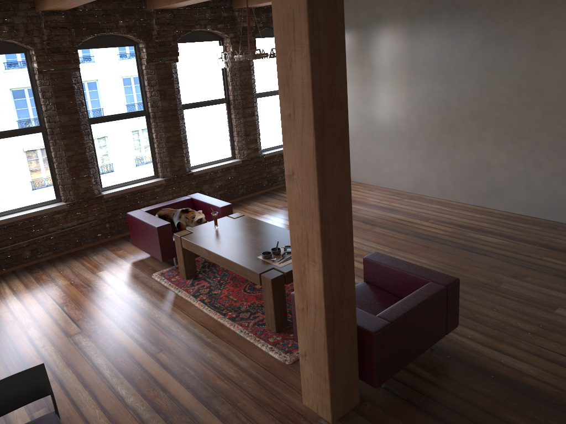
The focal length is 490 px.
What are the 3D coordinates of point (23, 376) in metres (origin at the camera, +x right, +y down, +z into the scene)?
(-1.34, 0.97, 2.53)

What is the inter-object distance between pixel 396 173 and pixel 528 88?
2.55 metres

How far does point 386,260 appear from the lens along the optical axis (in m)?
4.35

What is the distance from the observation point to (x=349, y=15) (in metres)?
8.23

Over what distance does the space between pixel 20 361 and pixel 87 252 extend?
2.50 meters

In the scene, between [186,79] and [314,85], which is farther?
[186,79]

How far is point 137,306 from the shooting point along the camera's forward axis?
514 centimetres

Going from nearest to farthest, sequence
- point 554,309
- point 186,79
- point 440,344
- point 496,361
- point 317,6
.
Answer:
point 317,6 < point 496,361 < point 440,344 < point 554,309 < point 186,79

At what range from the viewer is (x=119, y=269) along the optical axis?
19.9 feet

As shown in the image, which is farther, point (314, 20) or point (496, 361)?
point (496, 361)

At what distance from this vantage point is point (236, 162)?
833 centimetres

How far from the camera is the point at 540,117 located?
630 cm

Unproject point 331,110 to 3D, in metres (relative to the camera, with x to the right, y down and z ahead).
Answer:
(0.28, -0.46, 2.82)

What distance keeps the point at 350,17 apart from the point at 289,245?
4.88m

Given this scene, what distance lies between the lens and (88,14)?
250 inches

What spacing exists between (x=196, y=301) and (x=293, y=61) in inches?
124

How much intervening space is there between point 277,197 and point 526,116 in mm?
4025

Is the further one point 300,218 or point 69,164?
point 69,164

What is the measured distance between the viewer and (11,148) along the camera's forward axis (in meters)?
6.22

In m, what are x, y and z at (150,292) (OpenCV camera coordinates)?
(-1.47, 1.14, 5.40)

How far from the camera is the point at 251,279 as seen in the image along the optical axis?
452cm

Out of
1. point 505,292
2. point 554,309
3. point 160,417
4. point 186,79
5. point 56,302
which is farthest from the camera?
point 186,79

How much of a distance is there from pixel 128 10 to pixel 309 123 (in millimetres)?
4975
